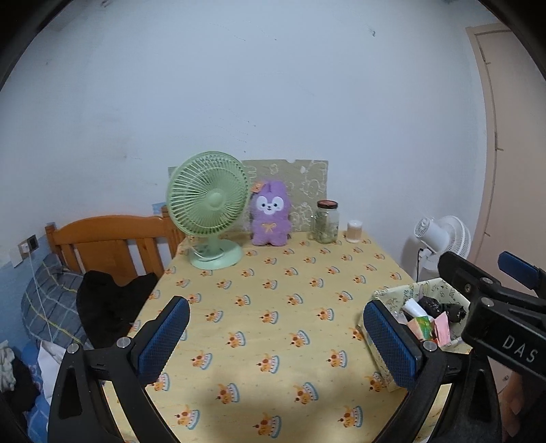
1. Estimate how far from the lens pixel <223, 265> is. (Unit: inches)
Approximately 23.3 inches
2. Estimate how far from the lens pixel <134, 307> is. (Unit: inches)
Approximately 28.4 inches
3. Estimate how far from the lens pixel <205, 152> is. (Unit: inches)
Approximately 16.9 inches
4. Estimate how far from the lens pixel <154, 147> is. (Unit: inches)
Approximately 25.0 inches
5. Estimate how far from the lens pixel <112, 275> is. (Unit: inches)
Approximately 31.2 inches
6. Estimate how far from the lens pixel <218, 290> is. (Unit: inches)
Approximately 19.5 inches
